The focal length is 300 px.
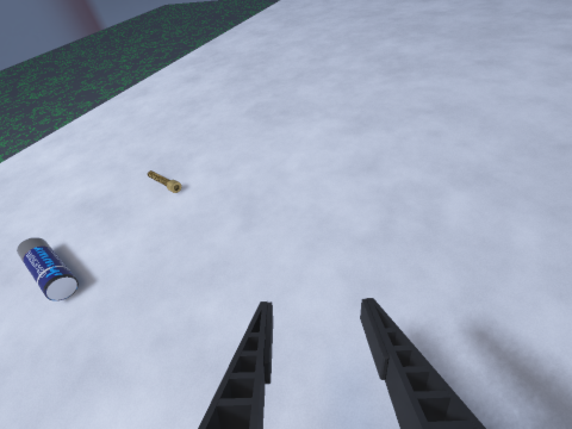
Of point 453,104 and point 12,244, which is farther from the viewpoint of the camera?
point 453,104

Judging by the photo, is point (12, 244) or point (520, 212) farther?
point (12, 244)

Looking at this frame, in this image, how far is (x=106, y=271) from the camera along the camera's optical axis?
0.24 m

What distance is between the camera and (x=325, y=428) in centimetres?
14.7

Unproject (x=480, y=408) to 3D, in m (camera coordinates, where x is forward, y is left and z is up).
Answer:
(0.143, -0.095, -0.094)

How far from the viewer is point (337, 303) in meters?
0.19

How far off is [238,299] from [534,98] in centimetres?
37.8

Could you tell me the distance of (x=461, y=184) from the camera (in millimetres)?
249

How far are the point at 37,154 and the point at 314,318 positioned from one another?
1.478ft

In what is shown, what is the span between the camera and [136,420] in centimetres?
16.4

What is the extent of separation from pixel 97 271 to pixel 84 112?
2.46 meters

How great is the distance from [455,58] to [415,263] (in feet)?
1.22

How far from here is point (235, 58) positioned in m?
0.57

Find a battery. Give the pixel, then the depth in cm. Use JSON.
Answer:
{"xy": [47, 269], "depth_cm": 22.6}

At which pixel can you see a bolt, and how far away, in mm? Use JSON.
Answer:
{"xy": [171, 184], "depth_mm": 295}

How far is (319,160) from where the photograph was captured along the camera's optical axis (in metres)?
0.30

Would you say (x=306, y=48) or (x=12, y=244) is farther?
(x=306, y=48)

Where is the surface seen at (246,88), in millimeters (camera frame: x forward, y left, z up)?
(464, 61, 196)

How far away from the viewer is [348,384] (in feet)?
0.52
